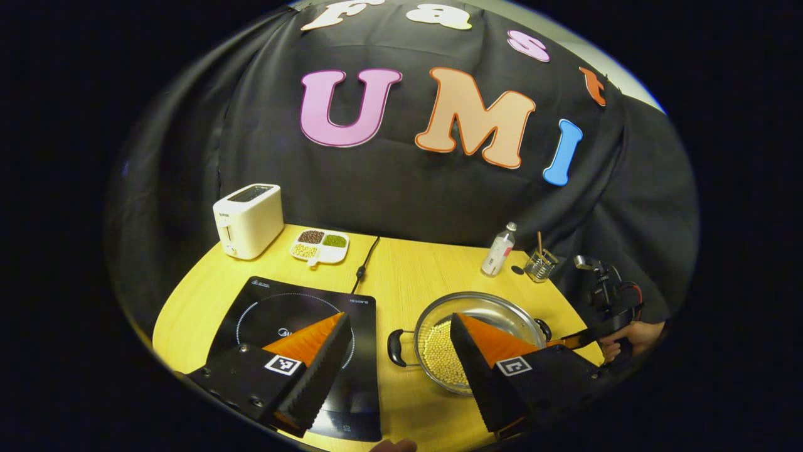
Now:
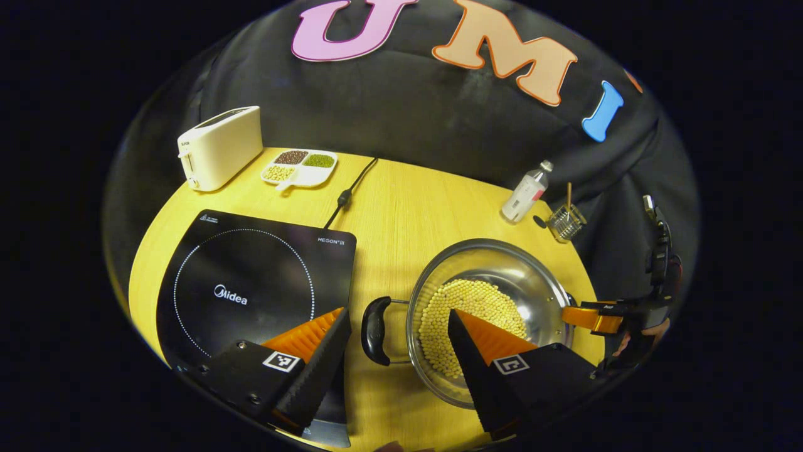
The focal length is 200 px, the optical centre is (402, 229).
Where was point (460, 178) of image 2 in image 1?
[446, 245]
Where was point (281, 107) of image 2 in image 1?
[298, 187]
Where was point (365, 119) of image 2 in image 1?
[367, 204]
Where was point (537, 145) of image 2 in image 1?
[506, 205]
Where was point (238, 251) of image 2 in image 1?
[292, 309]
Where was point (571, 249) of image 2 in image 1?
[550, 286]
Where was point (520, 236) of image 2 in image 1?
[499, 286]
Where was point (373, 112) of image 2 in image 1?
[373, 198]
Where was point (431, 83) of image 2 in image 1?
[416, 172]
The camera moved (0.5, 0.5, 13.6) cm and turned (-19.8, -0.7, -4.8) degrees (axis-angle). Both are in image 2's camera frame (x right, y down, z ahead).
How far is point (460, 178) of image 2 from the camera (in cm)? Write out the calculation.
Match in image 1: (446, 245)
Lens distortion: too large to triangulate
Estimated depth ≈ 53.3 cm
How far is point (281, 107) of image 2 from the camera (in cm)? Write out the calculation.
Match in image 1: (298, 187)
Lens distortion: too large to triangulate
Estimated depth ≈ 37.3 cm
